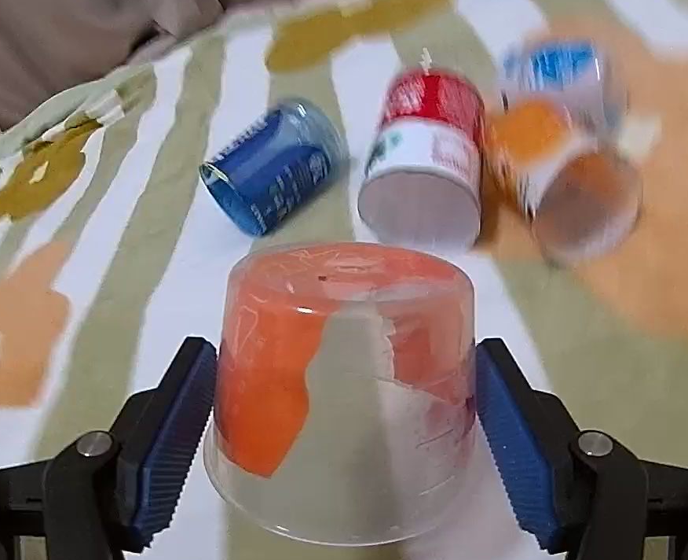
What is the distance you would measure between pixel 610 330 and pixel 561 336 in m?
0.022

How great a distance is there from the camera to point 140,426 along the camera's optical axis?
8.8cm

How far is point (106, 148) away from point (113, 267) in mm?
312

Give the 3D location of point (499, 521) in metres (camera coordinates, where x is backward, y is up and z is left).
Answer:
(-0.152, -0.088, -0.055)

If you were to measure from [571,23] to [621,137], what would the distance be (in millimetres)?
149

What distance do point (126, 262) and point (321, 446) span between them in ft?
1.056

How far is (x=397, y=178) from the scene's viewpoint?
21.9 cm

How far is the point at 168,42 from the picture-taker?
0.722 metres

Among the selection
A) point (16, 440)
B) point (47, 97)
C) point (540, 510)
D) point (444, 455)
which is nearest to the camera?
point (540, 510)

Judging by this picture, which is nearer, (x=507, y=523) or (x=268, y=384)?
(x=268, y=384)

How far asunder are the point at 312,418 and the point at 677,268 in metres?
0.178

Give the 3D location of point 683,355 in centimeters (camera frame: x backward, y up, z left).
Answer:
(-15.5, -3.4, -13.4)

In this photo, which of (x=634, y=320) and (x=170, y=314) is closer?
(x=634, y=320)

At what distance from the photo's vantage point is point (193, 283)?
0.303m

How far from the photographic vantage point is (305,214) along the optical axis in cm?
30.8

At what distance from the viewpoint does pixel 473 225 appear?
22.6cm

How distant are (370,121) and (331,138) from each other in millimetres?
47

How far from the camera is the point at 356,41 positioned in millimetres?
440

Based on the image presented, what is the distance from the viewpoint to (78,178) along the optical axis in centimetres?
56.3

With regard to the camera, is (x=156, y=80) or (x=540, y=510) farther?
(x=156, y=80)

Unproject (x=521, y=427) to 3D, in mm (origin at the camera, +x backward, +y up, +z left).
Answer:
(-87, -30, -35)

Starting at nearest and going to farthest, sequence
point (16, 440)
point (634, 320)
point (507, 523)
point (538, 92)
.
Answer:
point (507, 523)
point (634, 320)
point (538, 92)
point (16, 440)

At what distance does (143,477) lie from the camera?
0.076 metres
